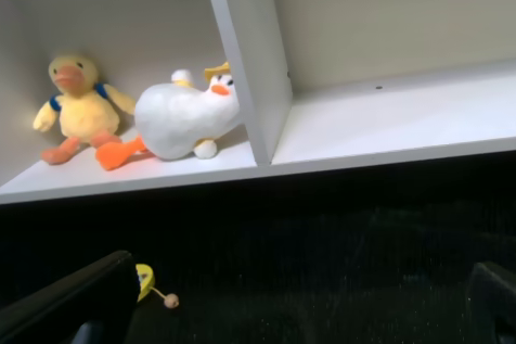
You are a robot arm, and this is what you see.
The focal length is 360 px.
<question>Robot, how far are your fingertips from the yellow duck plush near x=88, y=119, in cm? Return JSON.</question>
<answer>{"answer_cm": 42.3}</answer>
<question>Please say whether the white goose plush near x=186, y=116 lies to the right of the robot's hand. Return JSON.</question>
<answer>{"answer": false}</answer>
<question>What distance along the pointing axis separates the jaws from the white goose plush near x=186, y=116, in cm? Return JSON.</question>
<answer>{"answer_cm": 23.7}</answer>
